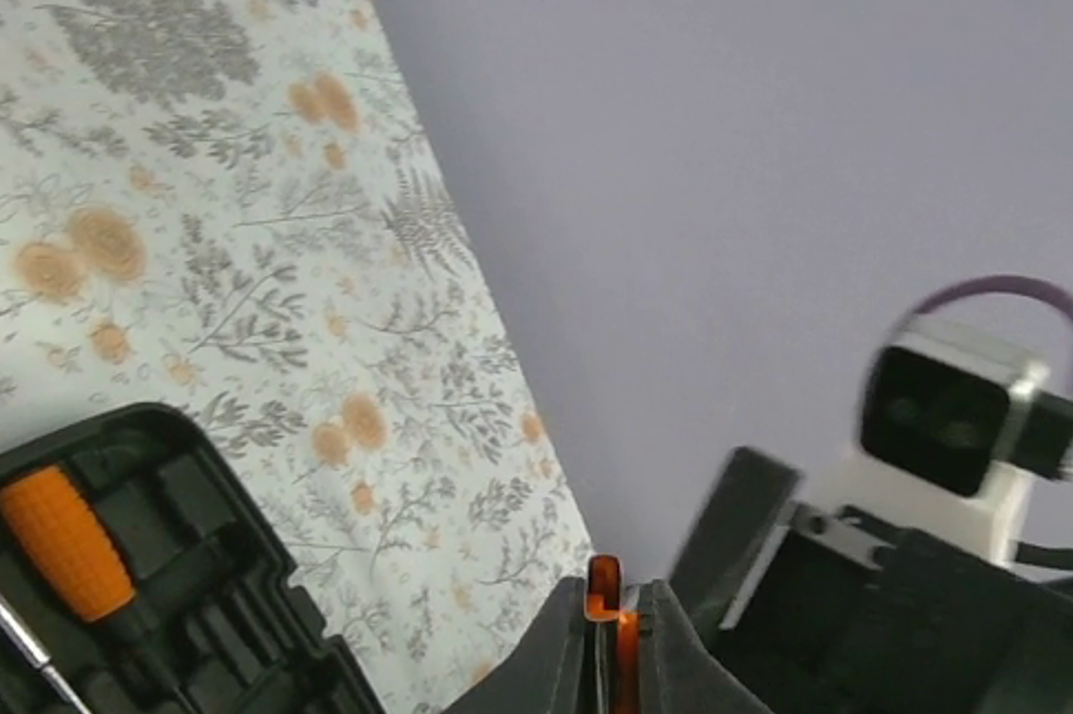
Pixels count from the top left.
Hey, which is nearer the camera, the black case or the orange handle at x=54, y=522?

The orange handle

